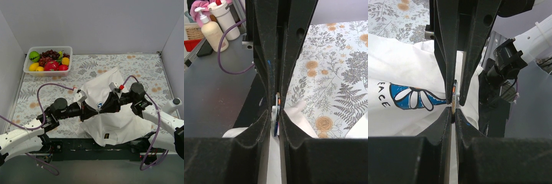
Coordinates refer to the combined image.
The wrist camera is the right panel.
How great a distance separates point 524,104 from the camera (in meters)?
0.525

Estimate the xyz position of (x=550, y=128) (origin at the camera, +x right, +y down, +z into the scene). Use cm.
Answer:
(30.6, 12.5, 51.3)

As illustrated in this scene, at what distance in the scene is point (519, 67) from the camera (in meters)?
0.404

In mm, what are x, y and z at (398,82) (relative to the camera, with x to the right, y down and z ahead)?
(-155, -24, 375)

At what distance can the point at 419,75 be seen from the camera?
16.14 inches

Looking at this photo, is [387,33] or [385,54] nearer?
[385,54]

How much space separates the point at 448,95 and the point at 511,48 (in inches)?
12.15

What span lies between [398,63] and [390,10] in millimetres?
233

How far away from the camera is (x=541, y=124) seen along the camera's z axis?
1.665ft

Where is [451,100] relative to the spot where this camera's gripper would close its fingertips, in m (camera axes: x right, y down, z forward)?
(-0.003, -0.011, 0.003)

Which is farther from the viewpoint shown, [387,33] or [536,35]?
[387,33]

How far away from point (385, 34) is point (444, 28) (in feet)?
1.274

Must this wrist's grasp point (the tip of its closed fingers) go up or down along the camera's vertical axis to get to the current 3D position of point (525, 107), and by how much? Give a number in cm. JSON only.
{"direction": "down", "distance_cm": 3.3}

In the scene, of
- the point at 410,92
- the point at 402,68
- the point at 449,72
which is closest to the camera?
the point at 449,72

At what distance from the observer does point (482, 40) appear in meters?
0.133

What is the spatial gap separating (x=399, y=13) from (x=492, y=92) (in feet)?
1.354

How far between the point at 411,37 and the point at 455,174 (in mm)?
412

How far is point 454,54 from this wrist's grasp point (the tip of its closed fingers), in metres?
0.055

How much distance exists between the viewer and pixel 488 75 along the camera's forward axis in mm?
481

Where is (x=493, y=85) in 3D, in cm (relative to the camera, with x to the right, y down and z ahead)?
(10.7, -2.1, 48.4)

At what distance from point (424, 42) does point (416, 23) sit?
9.3 centimetres

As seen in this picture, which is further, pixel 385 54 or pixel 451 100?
pixel 385 54

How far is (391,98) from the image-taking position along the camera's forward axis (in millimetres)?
197

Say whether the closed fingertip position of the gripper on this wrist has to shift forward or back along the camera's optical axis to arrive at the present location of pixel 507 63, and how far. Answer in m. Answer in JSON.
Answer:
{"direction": "forward", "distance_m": 0.242}

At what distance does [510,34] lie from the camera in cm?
68.1

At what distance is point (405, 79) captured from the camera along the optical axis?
0.387 metres

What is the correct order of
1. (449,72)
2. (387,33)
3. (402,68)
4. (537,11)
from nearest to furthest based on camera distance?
1. (449,72)
2. (402,68)
3. (387,33)
4. (537,11)
